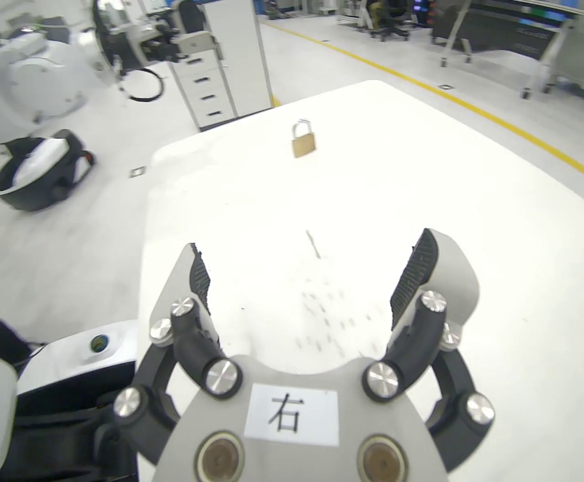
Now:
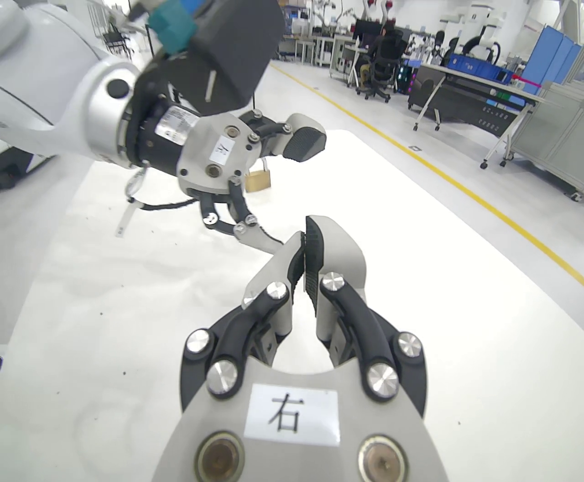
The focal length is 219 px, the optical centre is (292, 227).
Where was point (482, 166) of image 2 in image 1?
[523, 96]
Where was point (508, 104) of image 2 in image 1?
[545, 21]
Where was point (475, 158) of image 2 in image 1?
[515, 88]
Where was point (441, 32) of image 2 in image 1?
out of view
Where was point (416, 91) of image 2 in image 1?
[439, 21]
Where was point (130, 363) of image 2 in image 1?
[241, 307]
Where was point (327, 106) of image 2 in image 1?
[341, 57]
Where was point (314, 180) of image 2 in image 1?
[356, 135]
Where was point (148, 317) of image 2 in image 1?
[244, 272]
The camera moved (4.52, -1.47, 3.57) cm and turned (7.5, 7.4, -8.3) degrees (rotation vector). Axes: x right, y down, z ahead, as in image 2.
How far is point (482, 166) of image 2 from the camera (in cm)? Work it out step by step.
In image 1: (523, 96)
Lens distortion: too large to triangulate
Depth by eye ~ 204.1 cm
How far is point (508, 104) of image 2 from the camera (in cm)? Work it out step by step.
In image 1: (545, 21)
Lens distortion: too large to triangulate
Depth by eye ~ 193.2 cm
